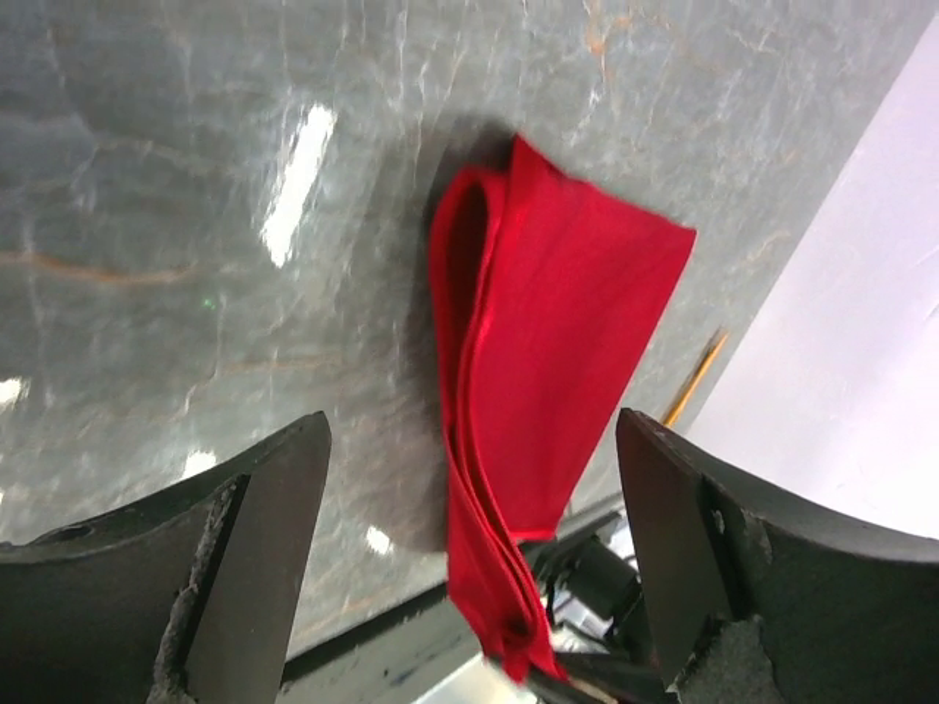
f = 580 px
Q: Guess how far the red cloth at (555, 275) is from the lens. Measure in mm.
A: 261mm
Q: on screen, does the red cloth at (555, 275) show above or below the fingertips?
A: Above
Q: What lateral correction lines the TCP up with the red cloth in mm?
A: Right by 37mm
